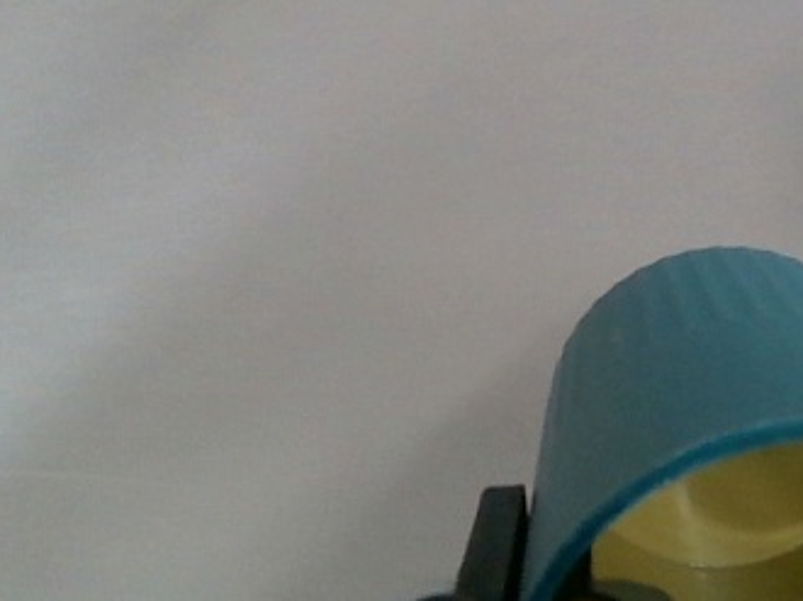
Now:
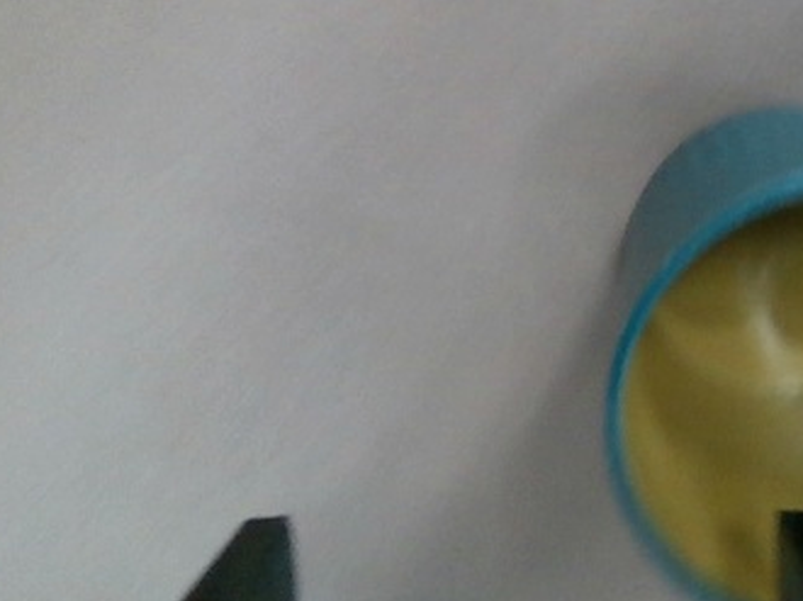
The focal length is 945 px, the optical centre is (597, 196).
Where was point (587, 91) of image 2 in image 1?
[127, 150]
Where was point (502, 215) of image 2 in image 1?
[59, 221]
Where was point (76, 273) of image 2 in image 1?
out of view
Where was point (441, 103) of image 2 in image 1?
[26, 139]
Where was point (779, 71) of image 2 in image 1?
[257, 162]
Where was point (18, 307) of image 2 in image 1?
out of view
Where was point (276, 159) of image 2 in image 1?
out of view
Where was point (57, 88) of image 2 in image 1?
out of view
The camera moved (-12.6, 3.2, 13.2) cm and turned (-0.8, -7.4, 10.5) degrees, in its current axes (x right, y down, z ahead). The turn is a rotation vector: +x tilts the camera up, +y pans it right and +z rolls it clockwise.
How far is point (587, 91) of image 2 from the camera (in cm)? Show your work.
In image 1: (127, 150)
Lens distortion: small
Without the rotation = (127, 150) rotated by (0.8, 7.4, -10.5) degrees = (269, 211)
Shift in x = 269 − 587 = -318 px
Pixels from centre = 269 − 597 = -328 px
Depth = (focal length × move right − pixels from centre × move ahead) / shift = (945 × (-12.6) − (-328) × 13.2) / (-318) = (-11907 − (-4329.6)) / (-318) = -7577.4 / (-318) = 23.8 cm
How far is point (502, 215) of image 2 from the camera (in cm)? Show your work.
In image 1: (59, 221)
Lens distortion: small
Without the rotation = (59, 221) rotated by (0.8, 7.4, -10.5) degrees = (221, 288)
Shift in x = 221 − 502 = -281 px
Pixels from centre = 221 − 597 = -376 px
Depth = (focal length × move right − pixels from centre × move ahead) / shift = (945 × (-12.6) − (-376) × 13.2) / (-281) = (-11907 − (-4963.2)) / (-281) = -6943.8 / (-281) = 24.7 cm
